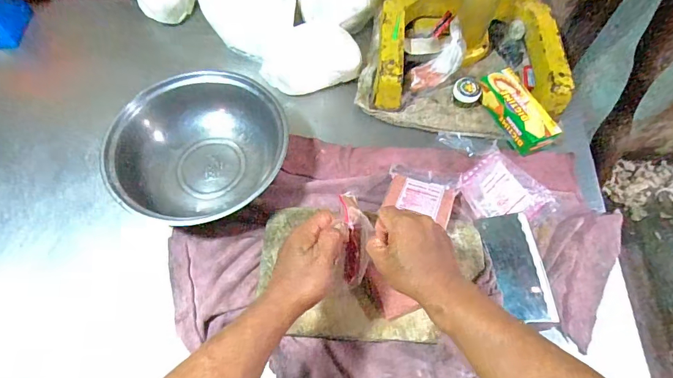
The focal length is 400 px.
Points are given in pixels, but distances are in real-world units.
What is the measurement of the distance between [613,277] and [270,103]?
0.63 m

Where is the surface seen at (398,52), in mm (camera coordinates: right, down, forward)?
(113, -247, 718)

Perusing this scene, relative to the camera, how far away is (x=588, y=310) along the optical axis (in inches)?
23.81

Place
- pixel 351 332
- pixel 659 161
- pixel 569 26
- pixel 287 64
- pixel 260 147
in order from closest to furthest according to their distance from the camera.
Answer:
pixel 351 332 < pixel 260 147 < pixel 287 64 < pixel 569 26 < pixel 659 161

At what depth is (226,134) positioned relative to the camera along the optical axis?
693 mm

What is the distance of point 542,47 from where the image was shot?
729 millimetres

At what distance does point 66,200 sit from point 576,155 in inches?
34.96

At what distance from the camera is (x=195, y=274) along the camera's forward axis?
0.60 meters

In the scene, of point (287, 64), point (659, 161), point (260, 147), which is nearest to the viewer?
point (260, 147)

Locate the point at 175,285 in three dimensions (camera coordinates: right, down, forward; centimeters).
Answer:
(-24.3, 14.7, 59.9)

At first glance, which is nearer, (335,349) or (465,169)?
(335,349)

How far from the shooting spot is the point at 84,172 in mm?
677

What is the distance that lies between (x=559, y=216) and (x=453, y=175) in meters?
0.18

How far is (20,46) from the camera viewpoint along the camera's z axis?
816 mm

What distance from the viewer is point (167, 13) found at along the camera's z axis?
799 millimetres

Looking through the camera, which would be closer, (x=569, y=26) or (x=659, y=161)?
(x=569, y=26)

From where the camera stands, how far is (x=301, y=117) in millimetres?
744

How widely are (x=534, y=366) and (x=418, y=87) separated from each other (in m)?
0.53

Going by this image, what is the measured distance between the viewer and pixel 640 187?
1588mm

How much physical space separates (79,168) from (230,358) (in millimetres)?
512

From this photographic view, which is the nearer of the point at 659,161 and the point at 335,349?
the point at 335,349

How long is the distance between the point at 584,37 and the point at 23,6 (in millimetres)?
1296

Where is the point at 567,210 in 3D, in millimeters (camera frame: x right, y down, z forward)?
(388, 36, 663)
